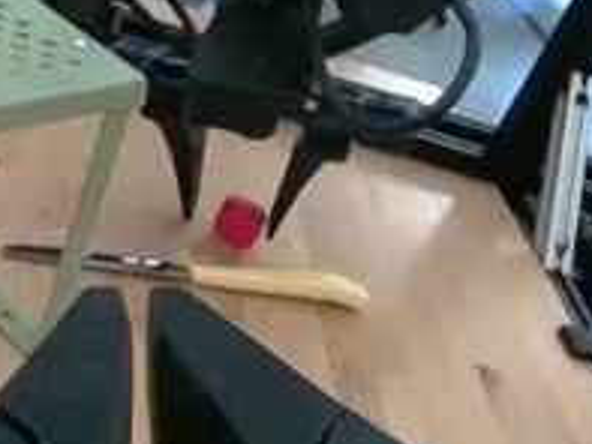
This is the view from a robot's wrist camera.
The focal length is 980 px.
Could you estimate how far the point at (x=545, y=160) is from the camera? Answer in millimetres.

813 mm

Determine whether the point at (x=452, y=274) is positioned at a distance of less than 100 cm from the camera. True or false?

true

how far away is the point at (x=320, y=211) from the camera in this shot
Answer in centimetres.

67.9 cm

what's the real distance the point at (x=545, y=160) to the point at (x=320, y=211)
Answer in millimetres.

220 mm

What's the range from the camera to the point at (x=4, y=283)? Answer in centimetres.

47.6 cm

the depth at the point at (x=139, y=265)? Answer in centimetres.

53.3 cm

